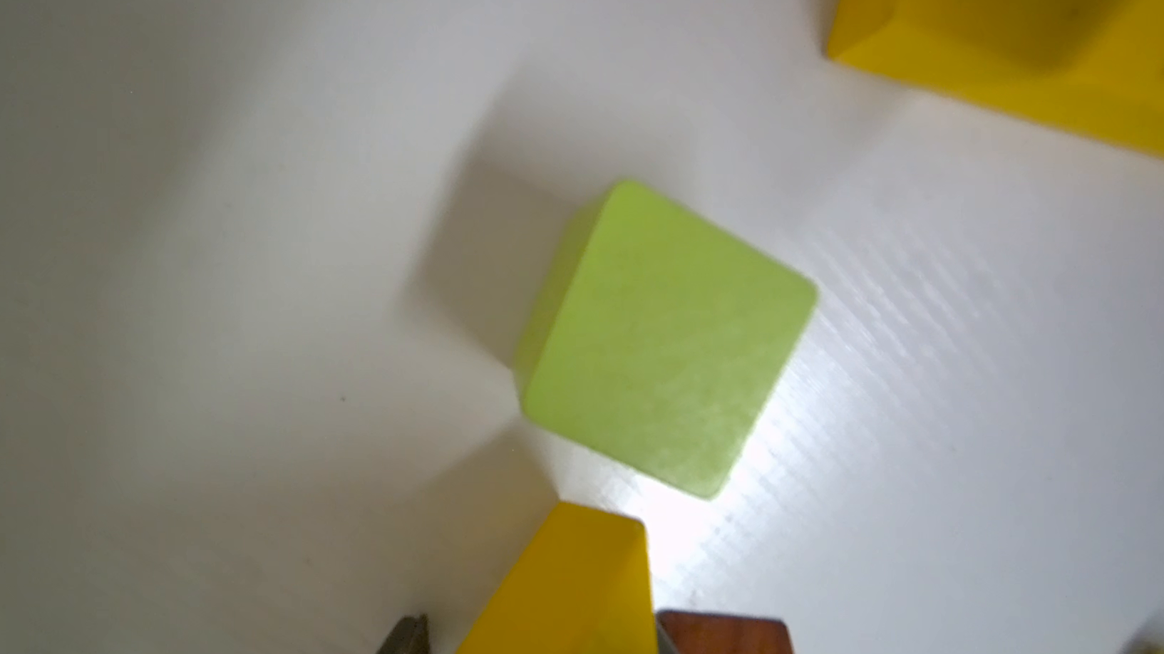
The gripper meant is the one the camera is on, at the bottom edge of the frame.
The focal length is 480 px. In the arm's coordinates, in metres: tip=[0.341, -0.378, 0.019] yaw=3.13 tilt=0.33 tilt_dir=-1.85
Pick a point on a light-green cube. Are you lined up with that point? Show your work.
Light-green cube: at (670, 315)
Spot straight below the gripper: (528, 633)
Offset right in the picture ≈ 0.014 m
Offset up in the picture ≈ 0.061 m
Picture right, in the arm's axes = (cos(yaw), sin(yaw)) = (cos(3.13), sin(3.13)) = (-1.000, 0.012)
Picture up, in the arm's axes = (-sin(yaw), cos(yaw)) = (-0.012, -1.000)
Move = offset right · picture right + offset up · picture up = 0.014 · (-1.000, 0.012) + 0.061 · (-0.012, -1.000) = (-0.015, -0.061) m
New position = tip + move = (0.341, -0.378) + (-0.015, -0.061) = (0.326, -0.439) m
Distance to move = √((-0.015)² + (-0.061)²) = 0.063 m
Lined up (within 0.02 m)? 0.063 ≥ 0.02, so no
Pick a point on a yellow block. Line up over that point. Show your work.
Yellow block: at (1069, 36)
Spot straight below the gripper: (528, 633)
Offset right in the picture ≈ 0.072 m
Offset up in the picture ≈ 0.096 m
Picture right, in the arm's axes = (cos(yaw), sin(yaw)) = (cos(3.13), sin(3.13)) = (-1.000, 0.012)
Picture up, in the arm's axes = (-sin(yaw), cos(yaw)) = (-0.012, -1.000)
Move = offset right · picture right + offset up · picture up = 0.072 · (-1.000, 0.012) + 0.096 · (-0.012, -1.000) = (-0.073, -0.095) m
New position = tip + move = (0.341, -0.378) + (-0.073, -0.095) = (0.268, -0.473) m
Distance to move = √((-0.073)² + (-0.095)²) = 0.120 m
Already lined up (within 0.02 m)? 0.120 ≥ 0.02, so no
